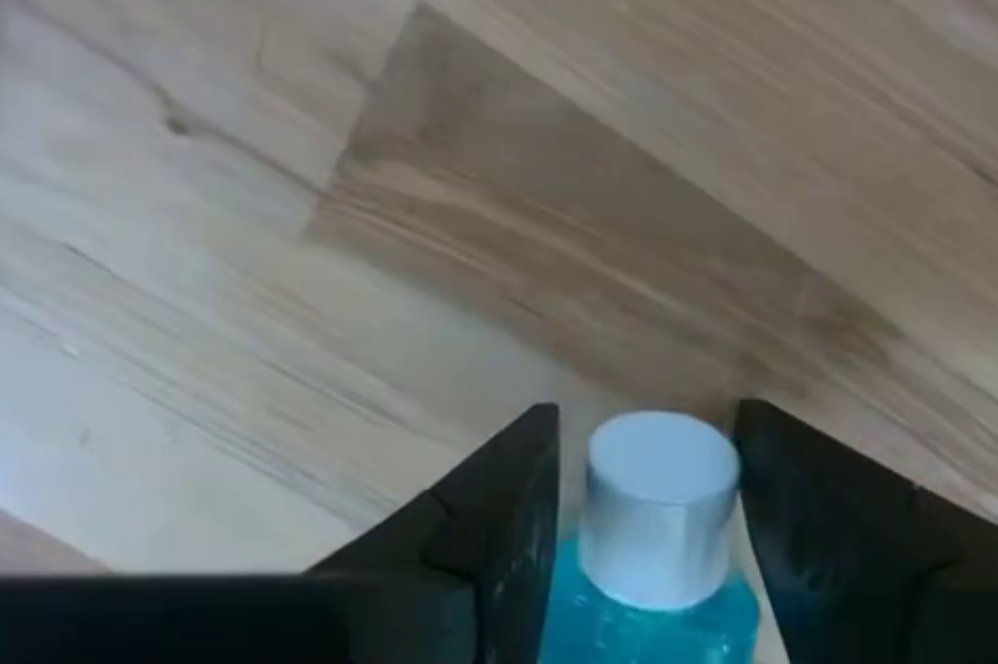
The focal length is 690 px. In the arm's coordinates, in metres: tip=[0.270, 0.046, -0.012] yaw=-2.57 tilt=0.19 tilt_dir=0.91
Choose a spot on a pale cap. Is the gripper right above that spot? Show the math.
Pale cap: at (656, 518)
Going straight down, the gripper lands at: (655, 420)
Offset right in the picture ≈ 0.002 m
Offset up in the picture ≈ -0.004 m
Picture right, in the arm's axes = (cos(yaw), sin(yaw)) = (cos(-2.57), sin(-2.57)) = (-0.841, -0.541)
Picture up, in the arm's axes = (-sin(yaw), cos(yaw)) = (0.541, -0.841)
Move = offset right × picture right + offset up × picture up = 0.002 × (-0.841, -0.541) + (-0.004) × (0.541, -0.841) = (-0.004, 0.002) m
New position = tip + move = (0.270, 0.046) + (-0.004, 0.002) = (0.266, 0.048) m
Distance to move = √((-0.004)² + 0.002²) = 0.004 m
Lined up (within 0.02 m)? 0.004 < 0.02, so yes
